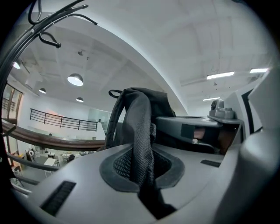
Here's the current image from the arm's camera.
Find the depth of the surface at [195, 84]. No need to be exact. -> 2.8m
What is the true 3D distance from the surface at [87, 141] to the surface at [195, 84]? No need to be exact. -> 4.4m
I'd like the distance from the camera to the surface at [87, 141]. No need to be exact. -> 0.4m
